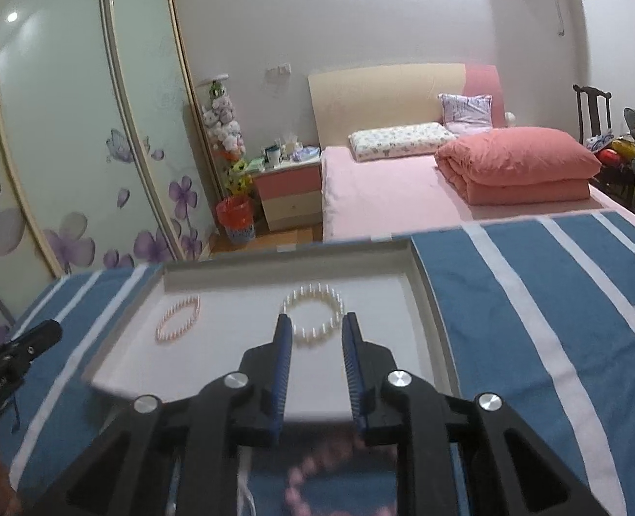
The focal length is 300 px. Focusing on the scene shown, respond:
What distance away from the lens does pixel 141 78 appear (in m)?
1.272

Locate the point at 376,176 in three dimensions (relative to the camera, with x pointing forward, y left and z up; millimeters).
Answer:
(1460, -299, 408)

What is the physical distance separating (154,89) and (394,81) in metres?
1.592

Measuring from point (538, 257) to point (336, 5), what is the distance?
2.177 metres

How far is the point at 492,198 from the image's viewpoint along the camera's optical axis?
100.8cm

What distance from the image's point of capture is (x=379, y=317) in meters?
0.274

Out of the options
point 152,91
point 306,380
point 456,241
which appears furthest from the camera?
point 152,91

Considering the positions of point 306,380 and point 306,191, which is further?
point 306,191

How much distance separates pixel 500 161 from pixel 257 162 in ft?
5.088

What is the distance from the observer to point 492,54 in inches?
64.10

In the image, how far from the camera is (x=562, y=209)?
2.971 feet

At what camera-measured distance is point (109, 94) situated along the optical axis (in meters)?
1.052

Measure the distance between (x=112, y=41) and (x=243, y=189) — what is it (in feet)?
4.539

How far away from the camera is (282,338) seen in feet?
0.342

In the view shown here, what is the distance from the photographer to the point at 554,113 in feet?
5.849

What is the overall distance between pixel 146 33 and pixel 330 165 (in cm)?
150.6

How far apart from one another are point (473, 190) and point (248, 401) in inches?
46.66

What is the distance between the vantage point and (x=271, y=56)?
177.5cm

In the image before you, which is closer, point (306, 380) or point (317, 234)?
point (306, 380)

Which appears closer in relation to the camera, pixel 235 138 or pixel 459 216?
pixel 459 216

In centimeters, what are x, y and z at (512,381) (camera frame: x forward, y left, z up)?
(18.2, -15.0, -9.7)

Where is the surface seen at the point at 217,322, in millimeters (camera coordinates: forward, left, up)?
(305, 107, -70)

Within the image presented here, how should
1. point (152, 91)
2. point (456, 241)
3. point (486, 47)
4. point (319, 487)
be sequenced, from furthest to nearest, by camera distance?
1. point (486, 47)
2. point (152, 91)
3. point (456, 241)
4. point (319, 487)
